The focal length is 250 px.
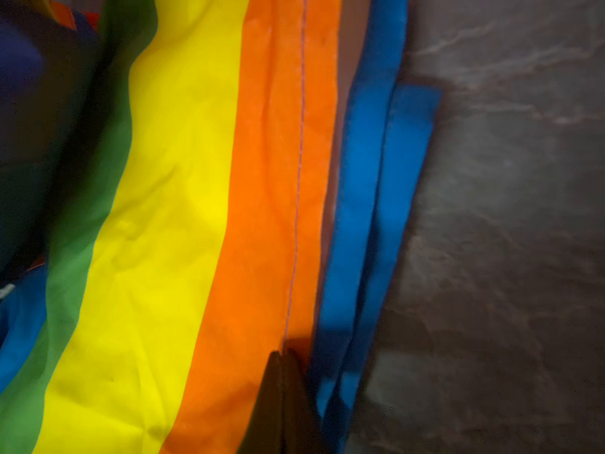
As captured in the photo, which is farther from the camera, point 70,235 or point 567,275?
point 70,235

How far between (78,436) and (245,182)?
14.7 cm

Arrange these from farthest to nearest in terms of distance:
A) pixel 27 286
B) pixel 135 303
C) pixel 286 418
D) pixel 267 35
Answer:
pixel 27 286, pixel 135 303, pixel 267 35, pixel 286 418

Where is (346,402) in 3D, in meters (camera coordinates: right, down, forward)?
(0.014, 0.054, 0.088)

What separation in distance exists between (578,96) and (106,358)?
0.651ft

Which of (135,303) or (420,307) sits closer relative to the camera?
(420,307)

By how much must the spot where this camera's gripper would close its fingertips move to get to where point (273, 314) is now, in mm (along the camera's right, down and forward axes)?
(-1, -17, 3)

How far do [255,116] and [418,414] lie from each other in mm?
107

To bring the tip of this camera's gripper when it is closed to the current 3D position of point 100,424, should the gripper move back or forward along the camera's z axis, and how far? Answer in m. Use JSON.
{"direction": "forward", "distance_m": 0.021}

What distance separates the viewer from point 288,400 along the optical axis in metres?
0.070

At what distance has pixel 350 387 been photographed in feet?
0.286

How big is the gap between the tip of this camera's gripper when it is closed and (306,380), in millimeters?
14

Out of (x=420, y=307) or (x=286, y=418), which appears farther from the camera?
(x=420, y=307)

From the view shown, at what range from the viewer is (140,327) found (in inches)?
4.42

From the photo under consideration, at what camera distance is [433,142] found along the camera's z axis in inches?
3.36

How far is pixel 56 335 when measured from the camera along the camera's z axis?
124 millimetres

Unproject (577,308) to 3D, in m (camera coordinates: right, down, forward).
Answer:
(0.070, 0.019, 0.073)

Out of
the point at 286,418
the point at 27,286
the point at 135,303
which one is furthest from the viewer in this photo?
the point at 27,286

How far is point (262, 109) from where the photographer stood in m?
0.089

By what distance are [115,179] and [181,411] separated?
0.105 metres

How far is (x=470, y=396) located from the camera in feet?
0.265

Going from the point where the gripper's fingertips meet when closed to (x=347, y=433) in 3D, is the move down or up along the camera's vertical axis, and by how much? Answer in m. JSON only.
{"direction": "down", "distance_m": 0.018}

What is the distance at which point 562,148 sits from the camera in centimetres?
7.4

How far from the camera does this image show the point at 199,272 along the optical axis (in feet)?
0.337

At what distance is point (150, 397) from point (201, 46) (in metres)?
0.143

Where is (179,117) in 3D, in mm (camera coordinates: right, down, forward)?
(-52, -43, 101)

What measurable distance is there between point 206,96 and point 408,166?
7.8 cm
